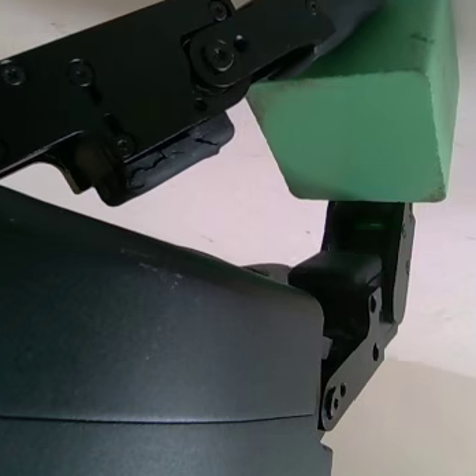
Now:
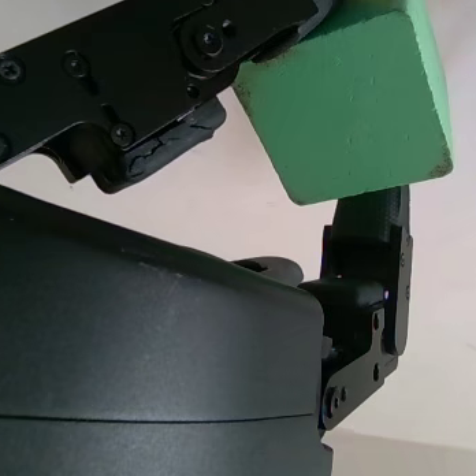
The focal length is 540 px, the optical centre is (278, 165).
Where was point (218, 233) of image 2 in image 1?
[451, 279]
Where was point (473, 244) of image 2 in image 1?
out of view
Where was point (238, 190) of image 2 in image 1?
out of view
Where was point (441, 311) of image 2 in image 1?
out of view
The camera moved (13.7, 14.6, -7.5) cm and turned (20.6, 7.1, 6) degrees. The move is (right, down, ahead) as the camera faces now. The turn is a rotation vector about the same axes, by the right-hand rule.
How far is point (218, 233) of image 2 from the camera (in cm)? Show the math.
In image 1: (451, 279)
Lens distortion: small
Corrected for the turn = (451, 279) rotated by (-20.6, -7.1, -6) degrees = (422, 481)
Parallax in y = 481 - 233 = 248 px
Pixels from centre = 481 - 165 = 316 px
Depth = (focal length * move down - pixels from centre * move ahead) / parallax = (540 * 14.6 - 316 * (-7.5)) / 248 = (7884 - (-2370)) / 248 = 10254 / 248 = 41.3 cm
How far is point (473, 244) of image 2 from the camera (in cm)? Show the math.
In image 1: out of view, so can't triangulate
Depth ~ 40.7 cm
